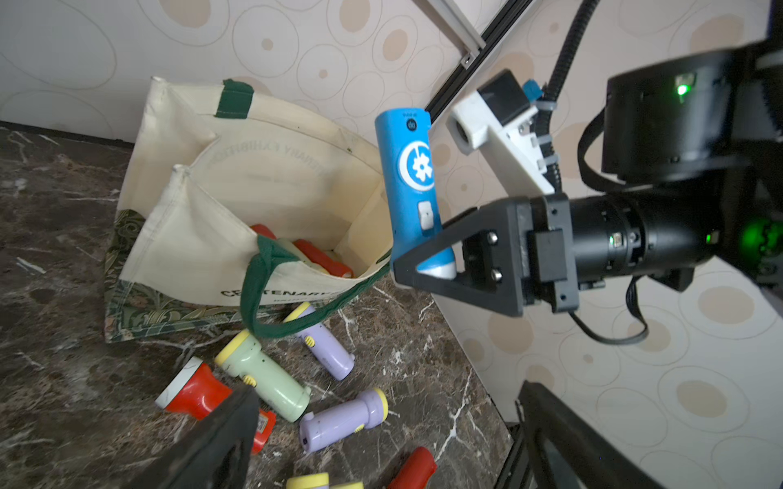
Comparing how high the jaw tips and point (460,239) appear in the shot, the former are lower.
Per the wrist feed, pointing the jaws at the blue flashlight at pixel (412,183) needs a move up.
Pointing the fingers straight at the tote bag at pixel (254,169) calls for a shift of 0.181 m left and 0.005 m up.
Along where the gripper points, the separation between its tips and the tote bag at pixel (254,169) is 0.313 m.
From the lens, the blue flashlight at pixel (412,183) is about 0.185 m away.
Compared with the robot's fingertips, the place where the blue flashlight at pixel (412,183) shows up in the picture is higher.
